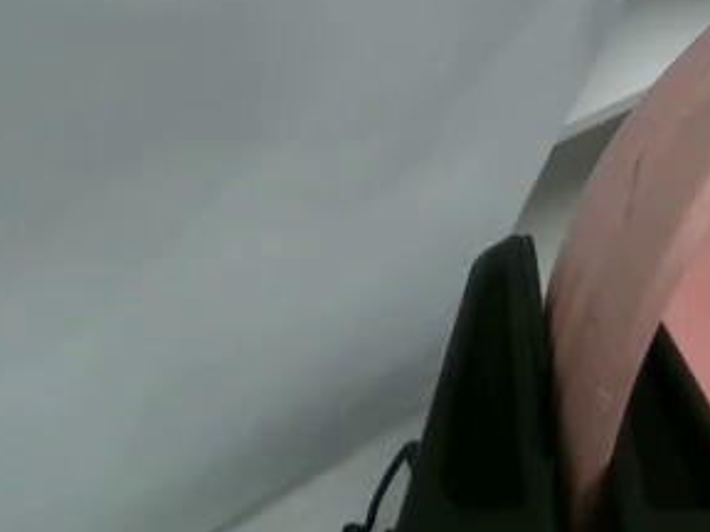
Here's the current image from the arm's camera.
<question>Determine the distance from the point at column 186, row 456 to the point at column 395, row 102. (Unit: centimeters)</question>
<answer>24.8 centimeters</answer>
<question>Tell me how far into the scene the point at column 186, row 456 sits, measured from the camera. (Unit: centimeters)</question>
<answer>44.8 centimeters</answer>
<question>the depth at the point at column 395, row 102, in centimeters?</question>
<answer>29.1 centimeters</answer>
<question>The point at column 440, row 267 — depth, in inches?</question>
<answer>17.5 inches</answer>
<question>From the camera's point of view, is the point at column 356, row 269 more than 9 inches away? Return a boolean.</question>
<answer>True</answer>
